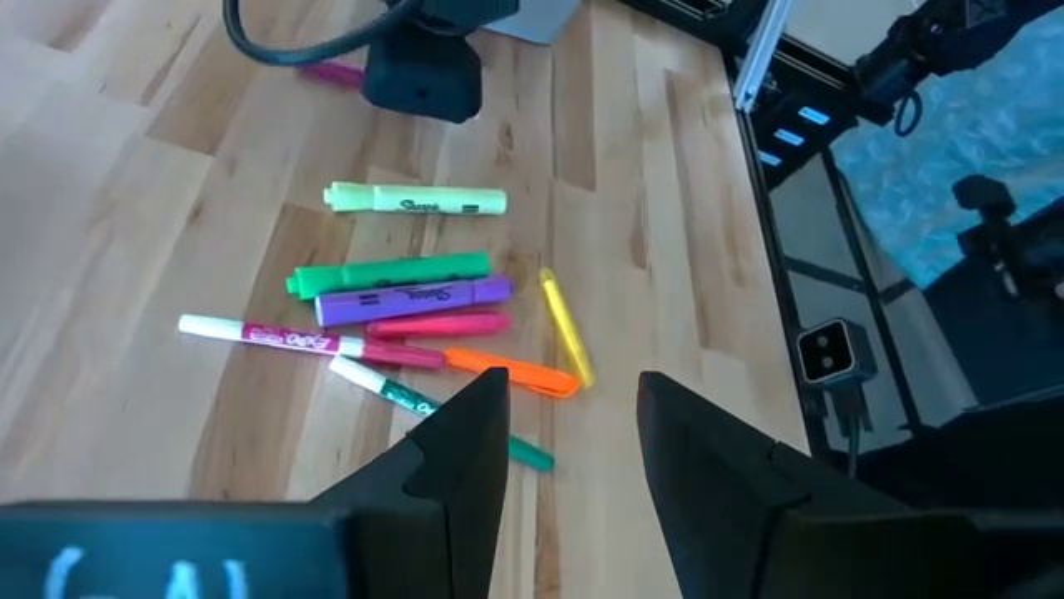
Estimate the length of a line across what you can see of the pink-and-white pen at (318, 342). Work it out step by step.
Real span ≈ 13.6 cm
Edges: (180, 322), (443, 361)
Span in the image = √((443 − 180)² + (361 − 322)²) = 266 px
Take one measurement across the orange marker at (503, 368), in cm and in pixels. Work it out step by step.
Real span ≈ 8.7 cm
Edges: (444, 351), (576, 390)
Span in the image = √((576 − 444)² + (390 − 351)²) = 138 px
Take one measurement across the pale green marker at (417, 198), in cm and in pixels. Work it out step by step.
Real span ≈ 12.0 cm
Edges: (324, 195), (506, 201)
Span in the image = √((506 − 324)² + (201 − 195)²) = 182 px
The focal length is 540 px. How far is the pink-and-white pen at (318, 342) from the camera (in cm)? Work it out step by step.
Depth = focal length × real span / span in the image = 540 × 13.6 / 266 = 27.6 cm
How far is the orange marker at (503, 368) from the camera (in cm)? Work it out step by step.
Depth = focal length × real span / span in the image = 540 × 8.7 / 138 = 34.0 cm
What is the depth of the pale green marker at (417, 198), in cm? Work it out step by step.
Depth = focal length × real span / span in the image = 540 × 12.0 / 182 = 35.6 cm
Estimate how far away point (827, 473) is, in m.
0.07
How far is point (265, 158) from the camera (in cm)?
33.6
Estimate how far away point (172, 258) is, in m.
0.28
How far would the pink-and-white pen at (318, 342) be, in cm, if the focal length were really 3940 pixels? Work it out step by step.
Depth = focal length × real span / span in the image = 3940 × 13.6 / 266 = 201.4 cm
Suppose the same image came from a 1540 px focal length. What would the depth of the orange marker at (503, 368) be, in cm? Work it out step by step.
Depth = focal length × real span / span in the image = 1540 × 8.7 / 138 = 97.1 cm
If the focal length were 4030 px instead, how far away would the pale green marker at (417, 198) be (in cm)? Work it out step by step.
Depth = focal length × real span / span in the image = 4030 × 12.0 / 182 = 265.7 cm
